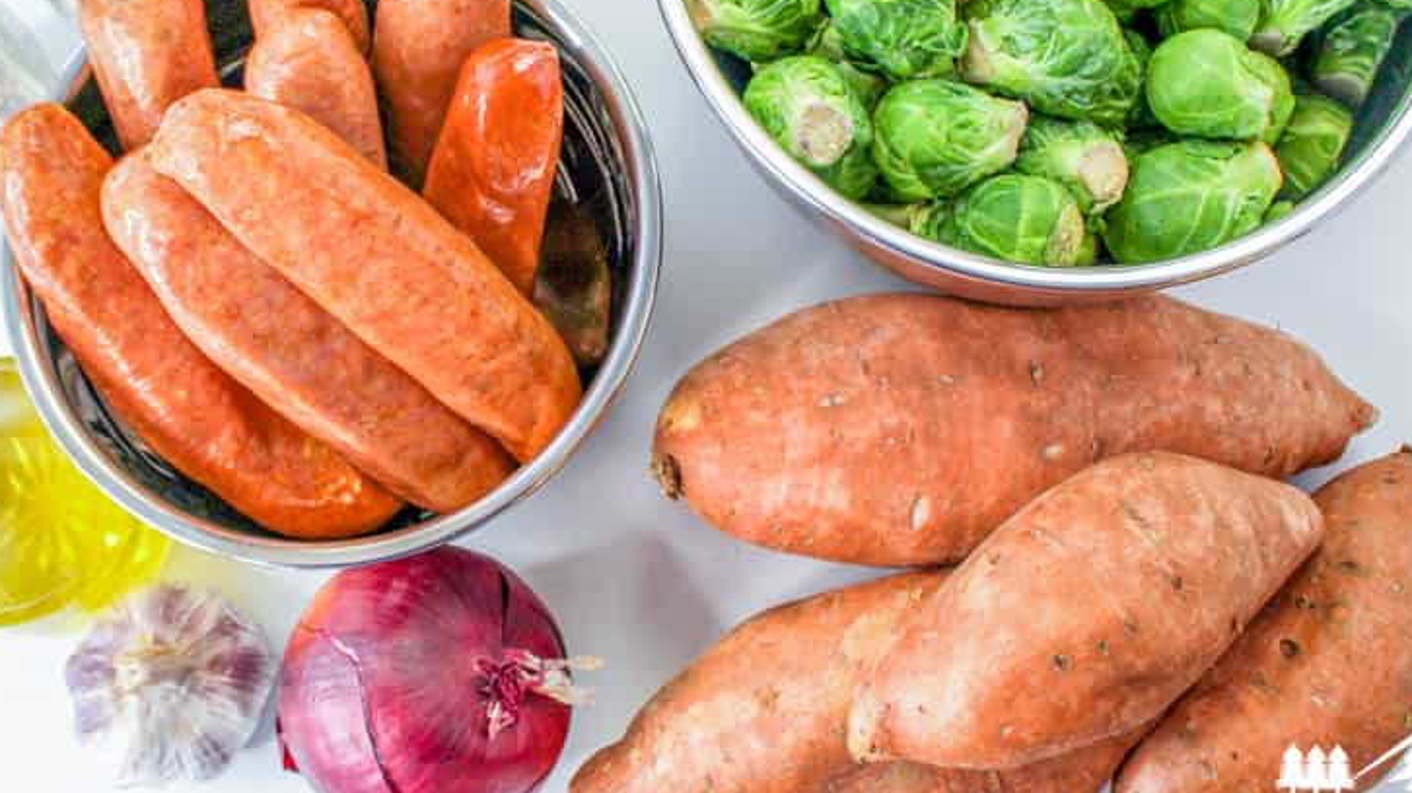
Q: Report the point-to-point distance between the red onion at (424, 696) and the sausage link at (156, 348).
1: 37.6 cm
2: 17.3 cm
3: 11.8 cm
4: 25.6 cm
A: 3: 11.8 cm
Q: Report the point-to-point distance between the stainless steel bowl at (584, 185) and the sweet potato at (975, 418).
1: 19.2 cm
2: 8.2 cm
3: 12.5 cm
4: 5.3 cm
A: 3: 12.5 cm
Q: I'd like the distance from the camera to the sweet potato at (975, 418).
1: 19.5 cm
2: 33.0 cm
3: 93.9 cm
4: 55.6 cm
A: 4: 55.6 cm
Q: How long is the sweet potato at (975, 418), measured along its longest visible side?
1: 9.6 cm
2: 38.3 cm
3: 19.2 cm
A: 3: 19.2 cm
